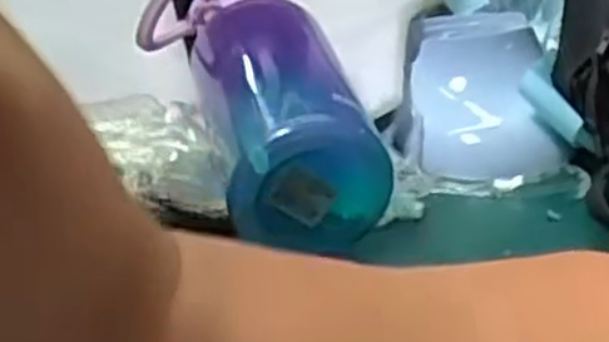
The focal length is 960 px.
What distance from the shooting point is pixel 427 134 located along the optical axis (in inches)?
24.28

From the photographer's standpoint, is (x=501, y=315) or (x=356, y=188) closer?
(x=501, y=315)

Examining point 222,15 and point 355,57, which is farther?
point 355,57

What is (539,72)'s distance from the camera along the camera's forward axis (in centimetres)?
59.0

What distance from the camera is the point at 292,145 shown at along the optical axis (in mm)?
473

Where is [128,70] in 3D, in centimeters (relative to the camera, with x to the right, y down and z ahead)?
(-16.8, -9.6, 92.7)

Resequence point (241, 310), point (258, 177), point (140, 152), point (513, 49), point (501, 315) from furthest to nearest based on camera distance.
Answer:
point (513, 49) → point (140, 152) → point (258, 177) → point (501, 315) → point (241, 310)

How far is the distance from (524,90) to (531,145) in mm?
37

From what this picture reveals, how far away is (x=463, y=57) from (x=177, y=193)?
0.199 meters

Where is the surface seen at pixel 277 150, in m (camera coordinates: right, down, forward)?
(-0.013, -0.010, 0.474)

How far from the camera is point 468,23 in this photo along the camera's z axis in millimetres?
699

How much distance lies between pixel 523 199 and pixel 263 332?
400mm

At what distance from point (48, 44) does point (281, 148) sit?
0.521 m

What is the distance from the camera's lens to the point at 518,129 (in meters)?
0.597

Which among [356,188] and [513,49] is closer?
[356,188]

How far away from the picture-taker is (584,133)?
1.862 ft

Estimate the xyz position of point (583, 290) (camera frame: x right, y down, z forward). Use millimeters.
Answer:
(77, 33, 264)

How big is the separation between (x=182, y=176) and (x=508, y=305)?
333 mm

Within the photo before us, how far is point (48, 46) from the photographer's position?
0.919m

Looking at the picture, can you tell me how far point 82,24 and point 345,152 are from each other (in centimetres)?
49.5

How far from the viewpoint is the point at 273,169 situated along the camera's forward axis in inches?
18.73

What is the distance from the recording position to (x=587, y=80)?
0.574 meters

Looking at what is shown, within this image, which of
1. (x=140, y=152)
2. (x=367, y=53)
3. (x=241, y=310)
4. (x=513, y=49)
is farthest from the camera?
(x=367, y=53)
